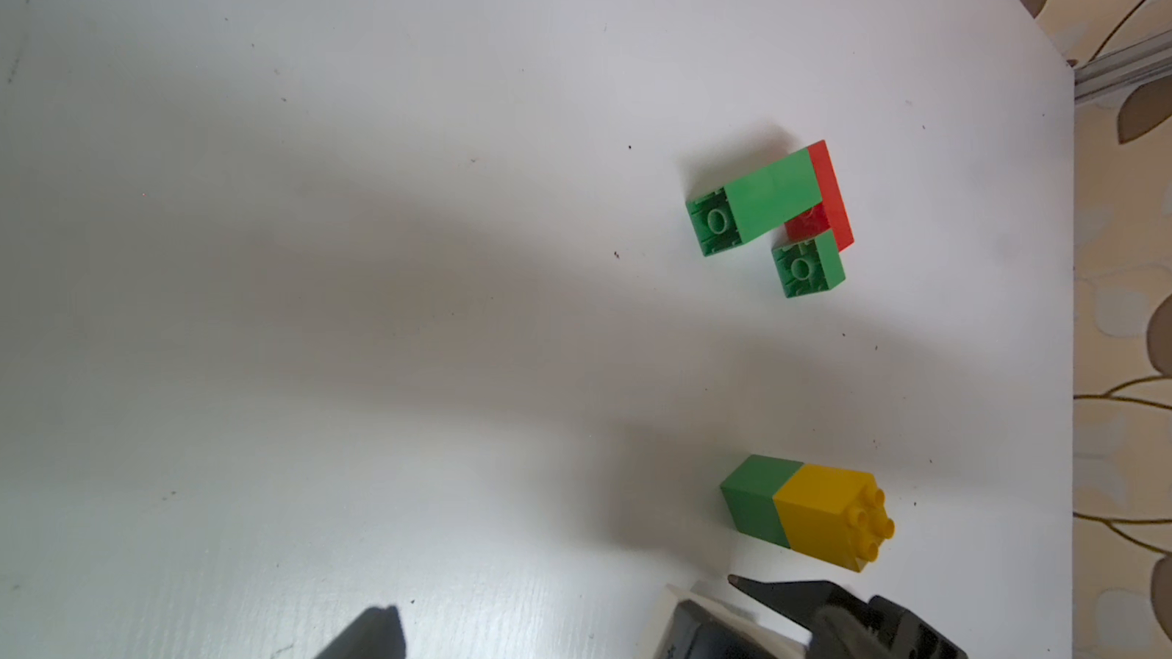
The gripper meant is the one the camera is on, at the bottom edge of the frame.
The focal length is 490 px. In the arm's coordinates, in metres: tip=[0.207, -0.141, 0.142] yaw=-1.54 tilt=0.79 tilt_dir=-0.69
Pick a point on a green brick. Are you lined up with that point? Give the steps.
Green brick: pixel (752, 487)
Where the gripper would land if lowered vertically: (434, 514)
Offset right in the image ≈ 0.161 m
Offset up in the image ≈ 0.000 m
Image right, in the arm's axes = (cos(yaw), sin(yaw)) = (cos(-1.54), sin(-1.54)) = (0.031, -1.000)
Image up, in the arm's axes = (-sin(yaw), cos(yaw)) = (1.000, 0.031)
Move = offset right × image right + offset up × image up = 0.161 × (0.031, -1.000) + 0.000 × (1.000, 0.031) = (0.005, -0.161) m
Goal = tip + move = (0.207, -0.141) + (0.005, -0.161) = (0.212, -0.302) m
Distance to move = √(0.005² + (-0.161)²) = 0.161 m
Lined up (within 0.02 m)? 0.161 ≥ 0.02, so no
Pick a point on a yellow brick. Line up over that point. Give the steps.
Yellow brick: pixel (836, 520)
Where the gripper would land if lowered vertically: (434, 514)
Offset right in the image ≈ 0.160 m
Offset up in the image ≈ -0.008 m
Image right, in the arm's axes = (cos(yaw), sin(yaw)) = (cos(-1.54), sin(-1.54)) = (0.031, -1.000)
Image up, in the arm's axes = (-sin(yaw), cos(yaw)) = (1.000, 0.031)
Move = offset right × image right + offset up × image up = 0.160 × (0.031, -1.000) + (-0.008) × (1.000, 0.031) = (-0.003, -0.160) m
Goal = tip + move = (0.207, -0.141) + (-0.003, -0.160) = (0.204, -0.301) m
Distance to move = √((-0.003)² + (-0.160)²) = 0.160 m
Lined up already (within 0.02 m)? 0.160 ≥ 0.02, so no
